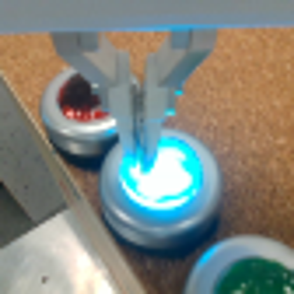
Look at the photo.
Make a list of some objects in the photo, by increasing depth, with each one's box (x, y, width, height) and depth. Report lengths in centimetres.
glowing blue push light: [119, 136, 84, 74]; 19.0 cm
red push light: [60, 74, 48, 48]; 23.1 cm

